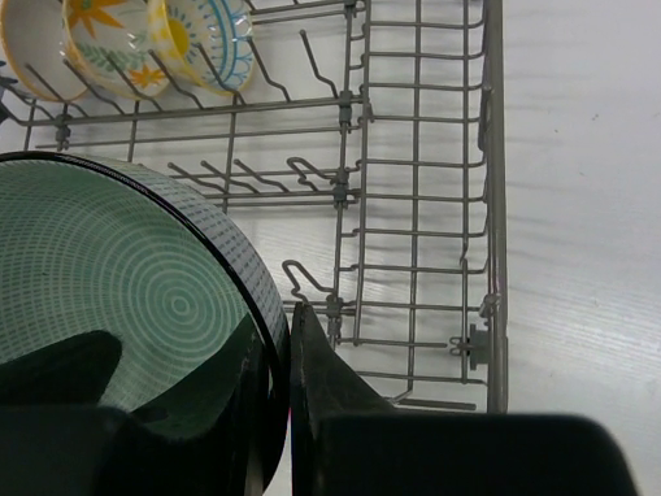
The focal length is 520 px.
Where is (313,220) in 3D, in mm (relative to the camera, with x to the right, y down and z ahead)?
(-15, -24, 454)

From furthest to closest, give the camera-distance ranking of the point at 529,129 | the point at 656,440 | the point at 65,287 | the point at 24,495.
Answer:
the point at 529,129 → the point at 656,440 → the point at 65,287 → the point at 24,495

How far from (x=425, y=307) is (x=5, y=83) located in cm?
43.9

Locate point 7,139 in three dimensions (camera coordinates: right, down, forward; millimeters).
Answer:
(-351, -118, 535)

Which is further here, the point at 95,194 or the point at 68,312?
the point at 68,312

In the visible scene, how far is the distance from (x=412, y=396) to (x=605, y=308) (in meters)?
0.167

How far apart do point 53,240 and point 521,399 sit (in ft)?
1.220

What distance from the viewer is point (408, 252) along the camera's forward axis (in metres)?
0.430

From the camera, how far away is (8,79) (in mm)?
452

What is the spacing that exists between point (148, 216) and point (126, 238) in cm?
1.4

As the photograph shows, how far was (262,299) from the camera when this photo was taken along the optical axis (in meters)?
0.113

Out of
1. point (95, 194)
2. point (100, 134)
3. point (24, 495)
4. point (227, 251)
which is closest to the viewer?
point (24, 495)

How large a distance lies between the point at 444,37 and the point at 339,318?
0.263m

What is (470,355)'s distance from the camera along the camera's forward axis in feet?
1.320

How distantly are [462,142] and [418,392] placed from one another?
0.212m

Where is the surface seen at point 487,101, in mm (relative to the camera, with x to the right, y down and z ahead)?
(69, -64, 230)

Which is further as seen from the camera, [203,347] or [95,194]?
[203,347]

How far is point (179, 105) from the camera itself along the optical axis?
19.68 inches

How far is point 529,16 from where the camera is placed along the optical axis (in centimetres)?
46.6

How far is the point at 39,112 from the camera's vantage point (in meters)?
0.533

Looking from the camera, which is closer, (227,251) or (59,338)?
(227,251)

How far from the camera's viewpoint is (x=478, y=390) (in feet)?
1.384

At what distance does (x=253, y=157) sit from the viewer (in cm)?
47.4
